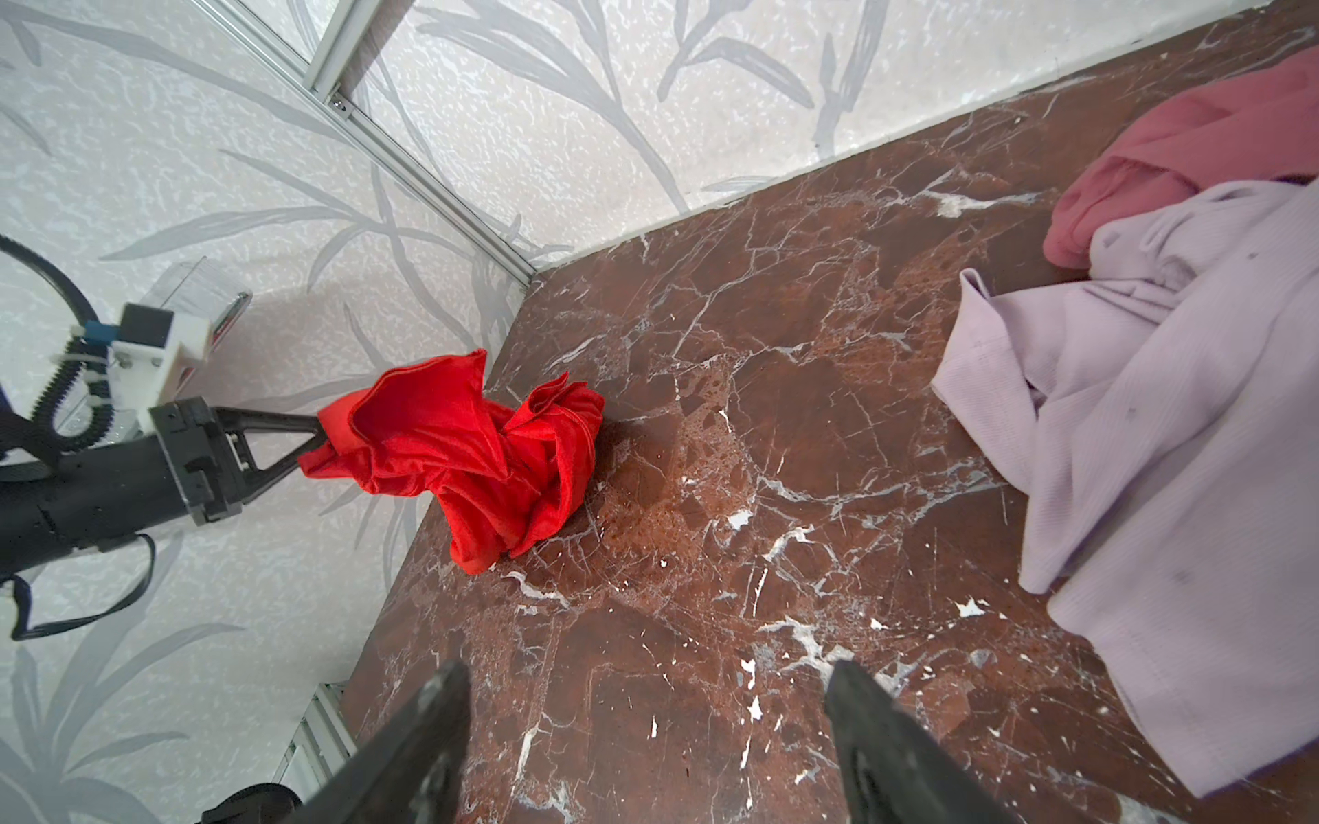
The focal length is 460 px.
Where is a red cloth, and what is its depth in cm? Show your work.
Location: (419, 436)
Edge pixels: (373, 386), (576, 508)
Size in pixels = sqrt((576 - 373)**2 + (508 - 386)**2) = 237 px
Actual size ~ 20.4 cm
Distance from the camera = focal length * actual size / size in pixels = 460 * 20.4 / 237 = 39.6 cm
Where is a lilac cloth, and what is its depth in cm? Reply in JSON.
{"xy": [1161, 456], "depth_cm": 19.1}
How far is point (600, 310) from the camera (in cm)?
66.3
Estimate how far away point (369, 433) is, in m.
0.388
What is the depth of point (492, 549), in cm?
47.2
